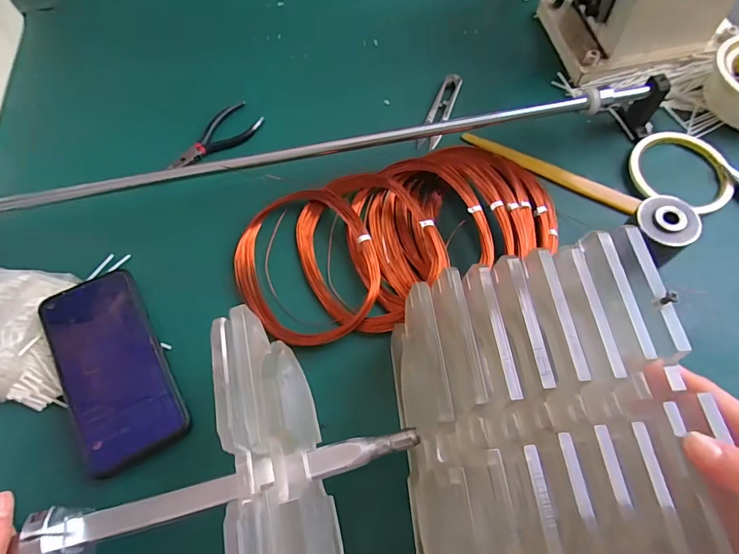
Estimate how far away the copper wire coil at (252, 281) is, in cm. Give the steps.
Edge pixels: (307, 189), (306, 347)
Real size parallel to the image plane ≈ 14.1 cm
Apparent size = √((307 - 306)² + (347 - 189)²) = 158 px
Focal length ≈ 440 px
Depth = focal length · real size / apparent size = 440 · 14.1 / 158 = 39.3 cm
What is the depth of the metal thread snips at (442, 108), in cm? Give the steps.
Edge pixels: (457, 74), (426, 150)
Real size parallel to the image plane ≈ 8.8 cm
Apparent size = √((457 - 426)² + (150 - 74)²) = 82 px
Depth = focal length · real size / apparent size = 440 · 8.8 / 82 = 47.2 cm
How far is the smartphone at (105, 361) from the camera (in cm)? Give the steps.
Edge pixels: (73, 286), (143, 457)
Real size parallel to the image plane ≈ 15.0 cm
Apparent size = √((143 - 73)² + (457 - 286)²) = 185 px
Depth = focal length · real size / apparent size = 440 · 15.0 / 185 = 35.7 cm
